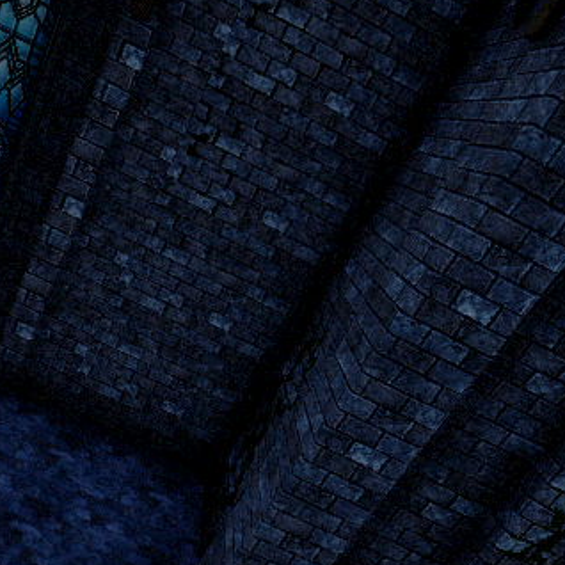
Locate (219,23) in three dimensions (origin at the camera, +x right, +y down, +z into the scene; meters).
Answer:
(-0.80, -2.96, 6.91)

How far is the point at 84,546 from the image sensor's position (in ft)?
19.5

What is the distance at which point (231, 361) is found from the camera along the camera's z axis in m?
8.09

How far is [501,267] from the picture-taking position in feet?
14.9

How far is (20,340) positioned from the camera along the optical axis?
24.9ft

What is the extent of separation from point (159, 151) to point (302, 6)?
7.51 ft

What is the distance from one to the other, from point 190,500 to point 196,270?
328 centimetres

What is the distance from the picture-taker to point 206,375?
811 cm

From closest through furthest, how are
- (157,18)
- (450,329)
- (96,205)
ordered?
(450,329) < (157,18) < (96,205)

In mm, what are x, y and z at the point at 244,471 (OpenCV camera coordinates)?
(-507, 2420, 7062)

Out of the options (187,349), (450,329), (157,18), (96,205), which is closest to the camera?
(450,329)

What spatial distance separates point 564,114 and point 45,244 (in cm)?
584

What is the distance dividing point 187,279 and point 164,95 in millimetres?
2329

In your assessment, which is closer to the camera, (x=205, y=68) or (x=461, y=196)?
(x=461, y=196)

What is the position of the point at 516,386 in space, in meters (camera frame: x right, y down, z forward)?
(1.91, 0.91, 5.16)

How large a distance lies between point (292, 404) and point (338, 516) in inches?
71.3

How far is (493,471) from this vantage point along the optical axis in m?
5.39

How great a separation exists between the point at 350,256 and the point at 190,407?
3.17 meters

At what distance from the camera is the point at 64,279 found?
7.51m

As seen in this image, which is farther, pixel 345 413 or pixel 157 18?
pixel 157 18

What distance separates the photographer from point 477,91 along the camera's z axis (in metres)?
6.32

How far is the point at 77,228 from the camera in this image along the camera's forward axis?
7.34m
